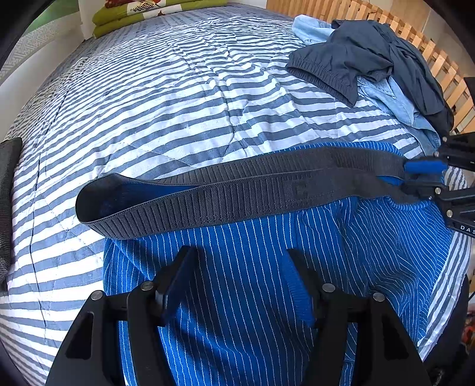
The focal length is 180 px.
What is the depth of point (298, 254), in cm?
10.9
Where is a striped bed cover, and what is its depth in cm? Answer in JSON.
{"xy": [172, 94], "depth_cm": 17.7}
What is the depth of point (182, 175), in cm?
12.7
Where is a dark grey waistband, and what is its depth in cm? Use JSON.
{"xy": [116, 205], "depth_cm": 9.1}
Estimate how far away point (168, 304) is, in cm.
6.5
